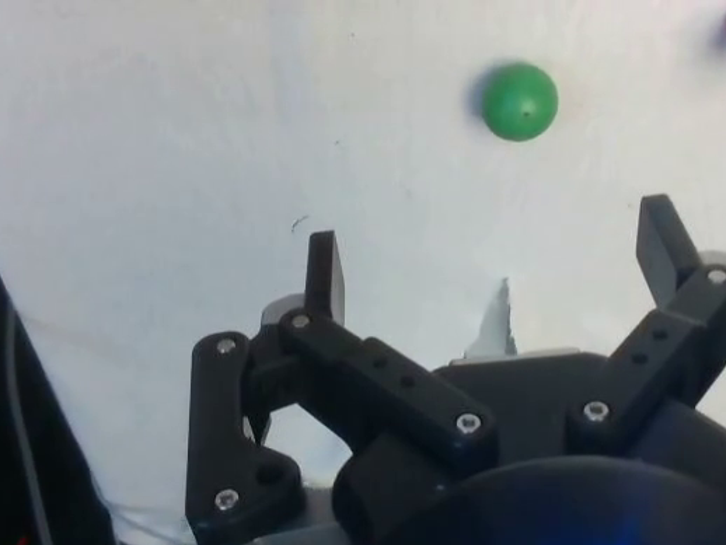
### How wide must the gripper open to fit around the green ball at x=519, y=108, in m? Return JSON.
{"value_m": 0.042}

